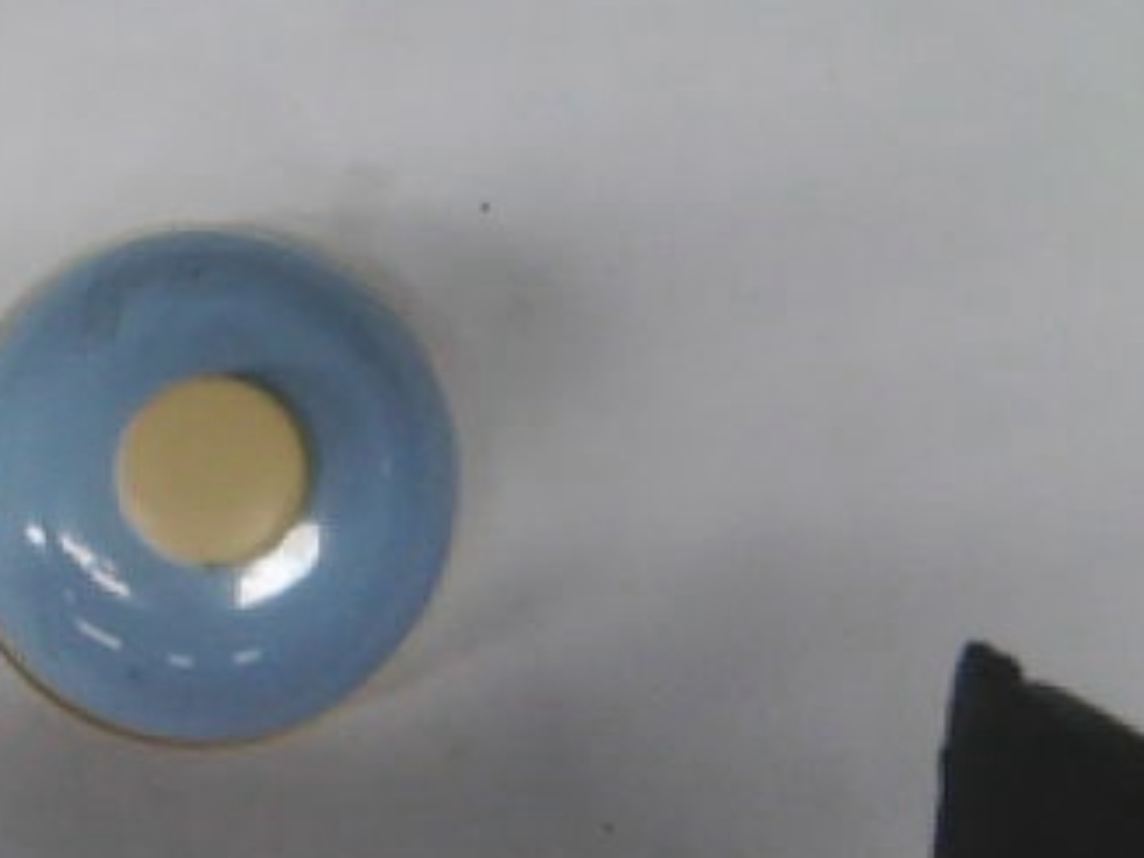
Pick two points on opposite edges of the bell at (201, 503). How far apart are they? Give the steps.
Physical span ≈ 6.0 cm
Edges: (201, 229), (201, 744)
Apparent span = 744 − 229 = 515 px
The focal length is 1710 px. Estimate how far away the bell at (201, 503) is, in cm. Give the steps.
Depth = focal length × physical span / apparent span = 1710 × 6.0 / 515 = 19.9 cm
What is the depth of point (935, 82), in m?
0.24
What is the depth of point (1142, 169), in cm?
24.0
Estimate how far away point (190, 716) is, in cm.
19.7
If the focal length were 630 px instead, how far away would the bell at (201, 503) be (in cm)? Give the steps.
Depth = focal length × physical span / apparent span = 630 × 6.0 / 515 = 7.3 cm
